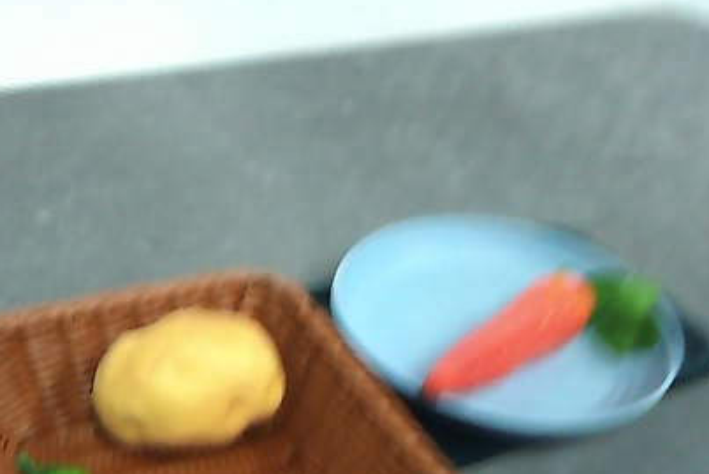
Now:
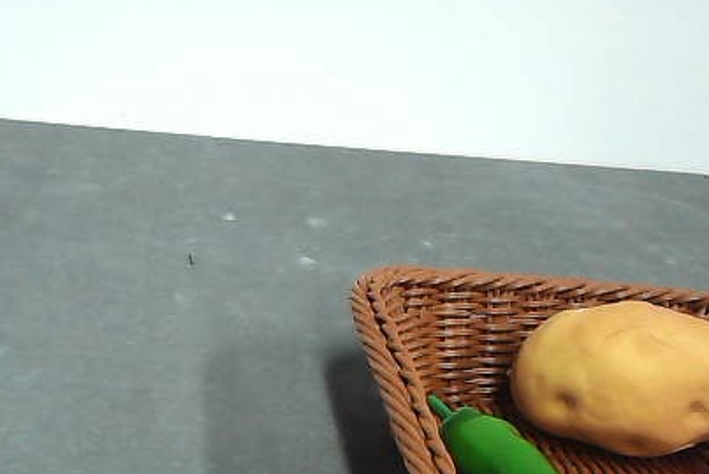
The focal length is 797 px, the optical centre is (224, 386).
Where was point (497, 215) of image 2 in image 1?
[111, 158]
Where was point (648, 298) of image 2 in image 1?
[199, 296]
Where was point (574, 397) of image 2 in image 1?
[139, 419]
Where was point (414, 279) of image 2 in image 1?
out of view
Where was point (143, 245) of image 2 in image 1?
out of view
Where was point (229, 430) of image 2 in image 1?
out of view
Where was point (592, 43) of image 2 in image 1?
out of view
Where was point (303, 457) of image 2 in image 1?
out of view
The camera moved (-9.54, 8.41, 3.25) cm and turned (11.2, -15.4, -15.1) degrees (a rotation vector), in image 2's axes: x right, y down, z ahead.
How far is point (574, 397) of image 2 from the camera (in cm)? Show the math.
Match in image 1: (139, 419)
Lens distortion: small
Without the rotation = (139, 419) rotated by (-11.2, 15.4, 15.1) degrees = (326, 583)
Disparity in x = 326 - 574 = -248 px
Pixels from centre = 326 - 224 = 102 px
Depth = (focal length × move right - pixels from centre × move ahead) / disparity = (797 × (-9.54) - 102 × 3.25) / (-248) = (-7603.38 - 331.5) / (-248) = -7934.88 / (-248) = 32.0 cm
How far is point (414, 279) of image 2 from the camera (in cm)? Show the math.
Match in image 1: out of view, so can't triangulate
Estimated depth ≈ 36.7 cm
